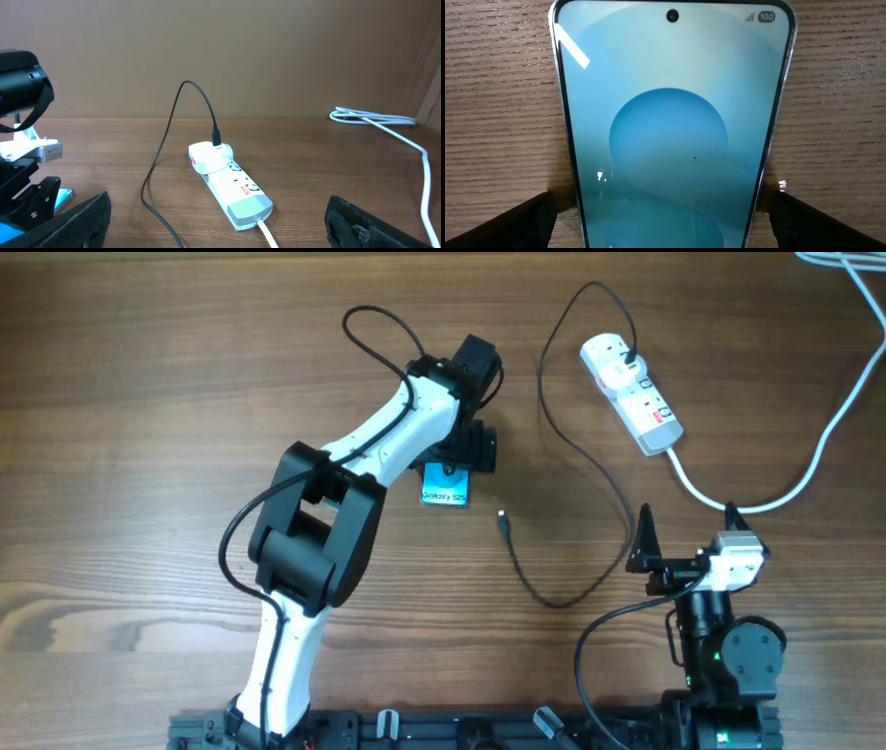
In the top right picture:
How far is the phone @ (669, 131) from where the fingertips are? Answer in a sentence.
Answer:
Measured from the fingertips, the phone @ (669, 131) is 3.5 centimetres away.
